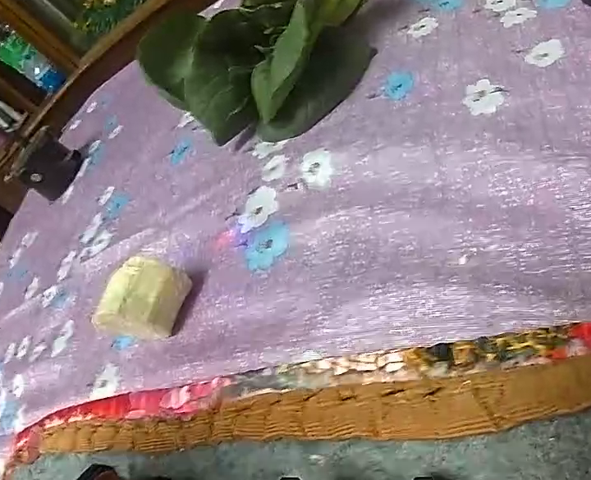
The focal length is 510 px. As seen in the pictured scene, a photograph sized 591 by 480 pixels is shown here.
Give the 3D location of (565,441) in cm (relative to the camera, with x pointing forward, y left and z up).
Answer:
(9.2, -5.9, -4.1)

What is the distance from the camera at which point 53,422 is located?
22.1cm

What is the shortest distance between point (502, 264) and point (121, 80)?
1.986 feet

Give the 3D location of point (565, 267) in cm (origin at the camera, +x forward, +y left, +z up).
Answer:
(12.6, -7.4, -0.5)

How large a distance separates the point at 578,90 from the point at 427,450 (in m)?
0.144

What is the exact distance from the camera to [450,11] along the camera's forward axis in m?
0.253

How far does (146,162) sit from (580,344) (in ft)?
1.093

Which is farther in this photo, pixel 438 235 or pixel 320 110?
pixel 320 110

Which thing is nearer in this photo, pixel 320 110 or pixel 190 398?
pixel 190 398

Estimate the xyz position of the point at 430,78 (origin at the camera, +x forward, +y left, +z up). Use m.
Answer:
(0.220, -0.059, 0.077)

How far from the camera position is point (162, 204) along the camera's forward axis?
302mm

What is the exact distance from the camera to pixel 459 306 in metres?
0.134

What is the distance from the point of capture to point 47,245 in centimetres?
43.1

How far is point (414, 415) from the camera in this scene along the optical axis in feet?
0.380

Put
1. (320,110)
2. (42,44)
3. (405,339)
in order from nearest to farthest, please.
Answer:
(405,339)
(320,110)
(42,44)

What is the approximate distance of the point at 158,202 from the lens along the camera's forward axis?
12.21 inches

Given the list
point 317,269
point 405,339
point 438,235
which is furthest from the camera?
point 317,269

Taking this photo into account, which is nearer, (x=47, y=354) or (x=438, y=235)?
(x=438, y=235)

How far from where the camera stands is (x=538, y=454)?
0.095 m

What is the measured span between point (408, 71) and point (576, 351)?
6.78 inches

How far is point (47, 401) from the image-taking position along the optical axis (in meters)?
0.265

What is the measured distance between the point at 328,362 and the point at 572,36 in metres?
0.174

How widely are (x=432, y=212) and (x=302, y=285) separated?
0.172 feet
